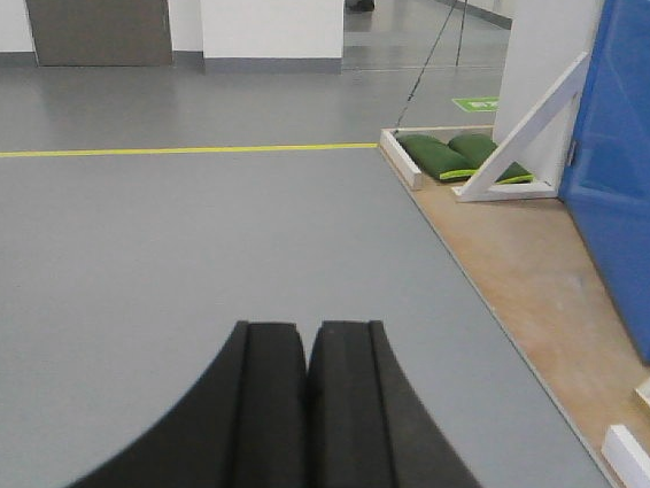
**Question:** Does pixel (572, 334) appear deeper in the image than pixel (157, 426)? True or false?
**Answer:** True

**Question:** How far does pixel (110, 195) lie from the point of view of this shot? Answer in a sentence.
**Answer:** The camera is 2.15 metres from pixel (110, 195).

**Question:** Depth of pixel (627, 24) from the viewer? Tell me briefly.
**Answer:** 1.70 metres.

